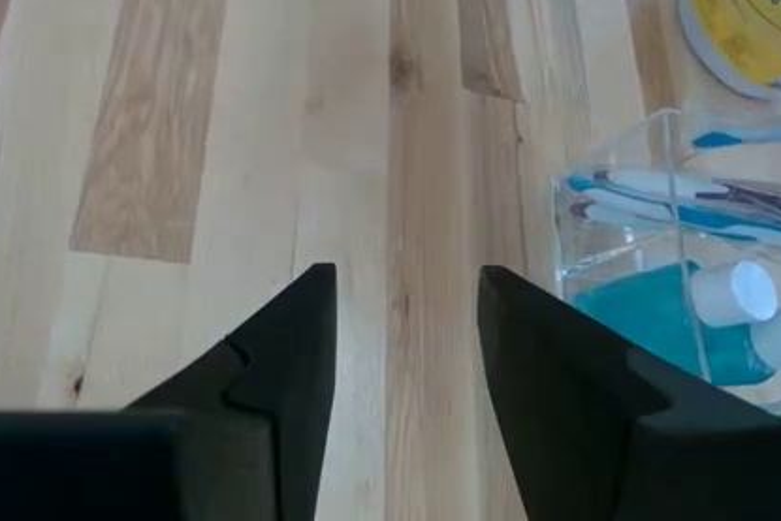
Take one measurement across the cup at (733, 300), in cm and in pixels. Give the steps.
Real size ≈ 2.3 cm
Edges: (728, 261), (737, 324)
Size in pixels = √((737 − 728)² + (324 − 261)²) = 64 px
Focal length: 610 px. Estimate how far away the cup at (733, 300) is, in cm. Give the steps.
Depth = focal length × real size ÷ size in pixels = 610 × 2.3 ÷ 64 = 21.9 cm
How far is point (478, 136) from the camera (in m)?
0.33
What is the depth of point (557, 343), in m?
0.07
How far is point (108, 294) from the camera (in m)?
0.23
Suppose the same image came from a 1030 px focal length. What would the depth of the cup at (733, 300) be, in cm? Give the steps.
Depth = focal length × real size ÷ size in pixels = 1030 × 2.3 ÷ 64 = 37.0 cm
